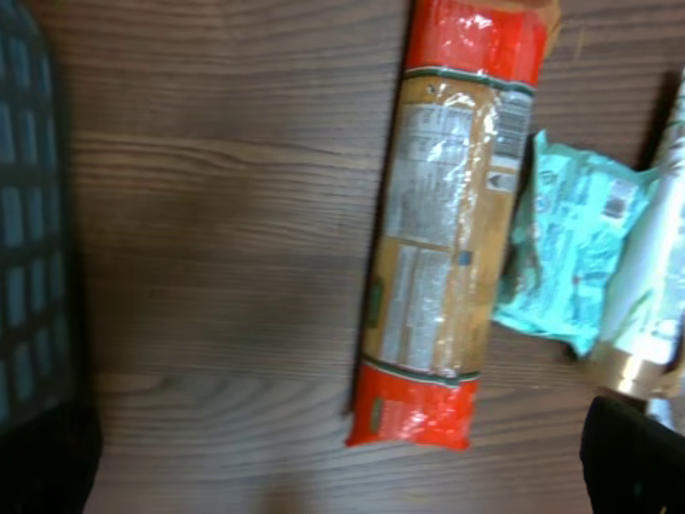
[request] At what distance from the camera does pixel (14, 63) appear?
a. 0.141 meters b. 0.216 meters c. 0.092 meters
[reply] b.
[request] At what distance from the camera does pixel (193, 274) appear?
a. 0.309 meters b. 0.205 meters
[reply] a.
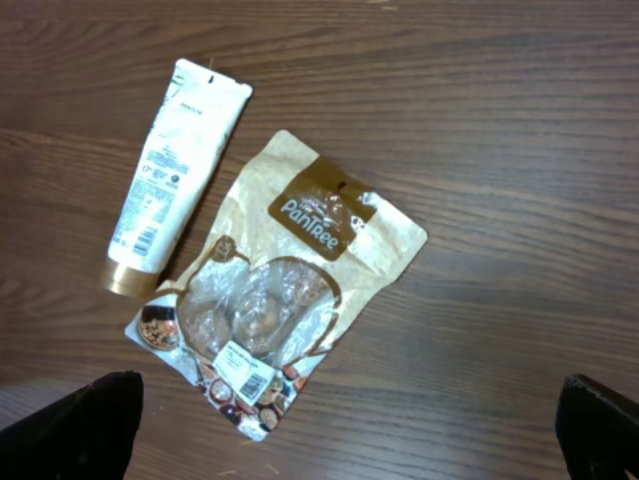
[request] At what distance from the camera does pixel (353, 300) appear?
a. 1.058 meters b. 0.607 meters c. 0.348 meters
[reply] c.
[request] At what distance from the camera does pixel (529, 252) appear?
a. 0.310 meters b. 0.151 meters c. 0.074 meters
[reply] a.
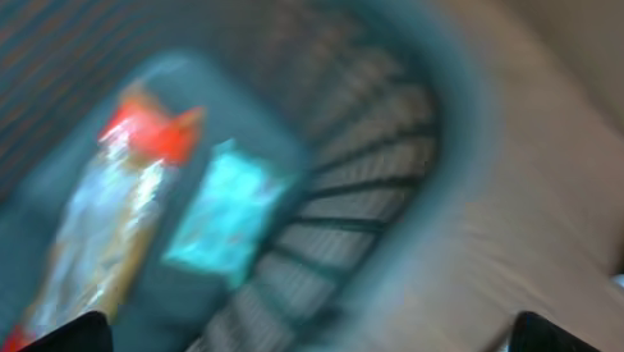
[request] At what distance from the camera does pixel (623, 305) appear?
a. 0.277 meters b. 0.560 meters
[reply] b.
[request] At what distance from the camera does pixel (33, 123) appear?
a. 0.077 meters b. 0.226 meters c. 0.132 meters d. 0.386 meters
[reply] d.
